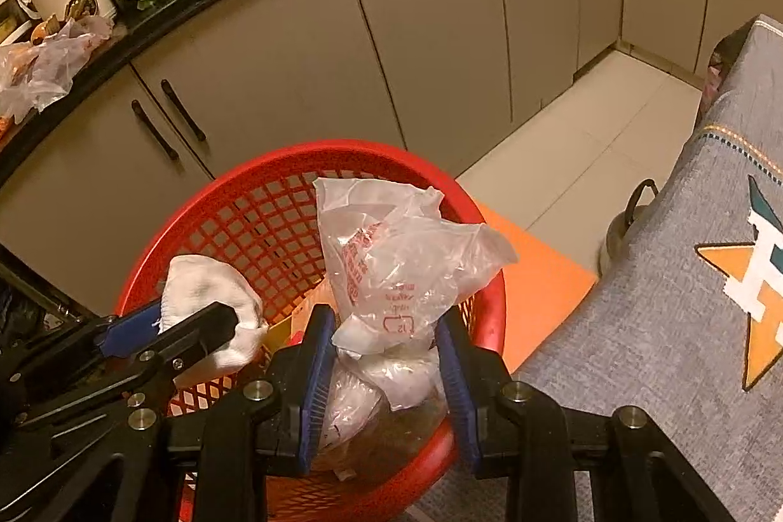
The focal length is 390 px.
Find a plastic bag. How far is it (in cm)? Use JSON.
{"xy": [400, 264], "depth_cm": 10.9}
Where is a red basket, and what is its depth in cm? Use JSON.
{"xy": [255, 219], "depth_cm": 25.1}
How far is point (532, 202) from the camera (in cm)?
103.1
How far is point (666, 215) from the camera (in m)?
0.140
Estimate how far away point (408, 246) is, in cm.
11.0
